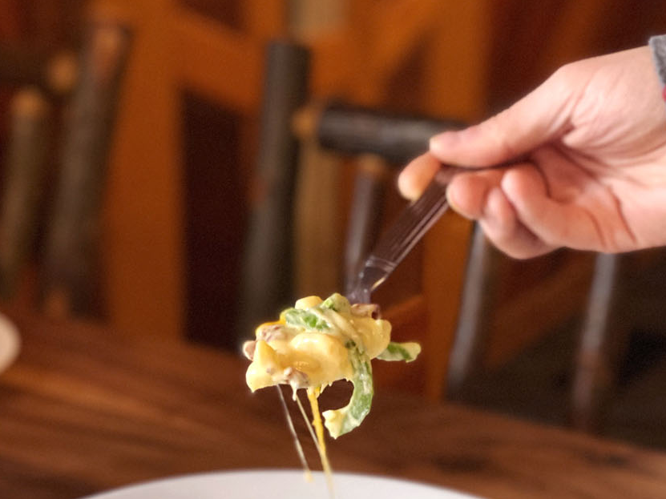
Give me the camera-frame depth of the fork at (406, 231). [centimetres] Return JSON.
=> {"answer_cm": 67.3}
